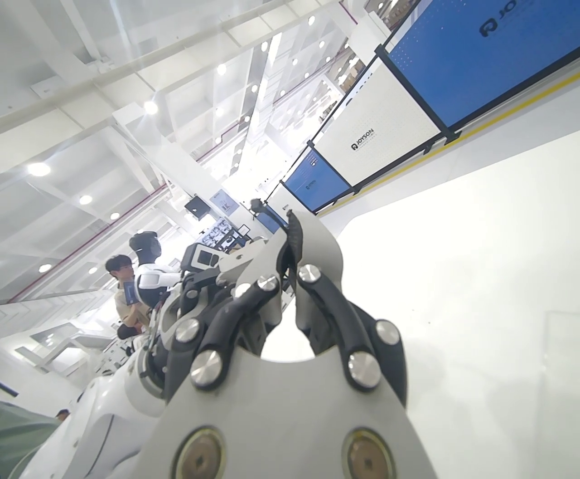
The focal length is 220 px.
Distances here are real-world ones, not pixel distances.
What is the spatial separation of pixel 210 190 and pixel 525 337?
5.25 meters

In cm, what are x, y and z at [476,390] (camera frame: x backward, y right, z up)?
(-17.0, 15.2, -13.4)

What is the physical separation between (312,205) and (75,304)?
790.1 cm

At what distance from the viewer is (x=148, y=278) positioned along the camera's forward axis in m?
1.33

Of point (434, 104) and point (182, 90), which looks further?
point (182, 90)

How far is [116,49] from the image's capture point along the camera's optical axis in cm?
405.2

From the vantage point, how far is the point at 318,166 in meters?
3.22

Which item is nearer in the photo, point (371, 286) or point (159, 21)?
point (371, 286)

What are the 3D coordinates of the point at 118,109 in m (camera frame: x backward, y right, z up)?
(-4.147, -3.638, 2.467)

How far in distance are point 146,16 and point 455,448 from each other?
666.5 cm

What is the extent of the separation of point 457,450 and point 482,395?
0.149ft

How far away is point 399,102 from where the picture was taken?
203.2 centimetres

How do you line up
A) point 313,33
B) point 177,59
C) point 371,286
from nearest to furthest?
point 371,286 → point 177,59 → point 313,33

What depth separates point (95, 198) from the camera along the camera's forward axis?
18.174ft

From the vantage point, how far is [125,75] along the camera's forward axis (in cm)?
431.5

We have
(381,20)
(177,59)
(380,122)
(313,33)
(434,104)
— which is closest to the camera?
(434,104)

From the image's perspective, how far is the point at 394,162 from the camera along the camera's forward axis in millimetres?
2515

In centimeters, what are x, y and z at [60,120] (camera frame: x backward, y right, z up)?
(-388.8, -457.2, 211.5)

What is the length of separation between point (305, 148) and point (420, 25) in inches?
69.16

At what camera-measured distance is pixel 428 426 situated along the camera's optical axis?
6.94 inches

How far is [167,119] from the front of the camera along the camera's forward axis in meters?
5.26

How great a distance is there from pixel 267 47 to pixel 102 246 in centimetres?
785.5

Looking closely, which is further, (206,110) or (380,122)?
(206,110)
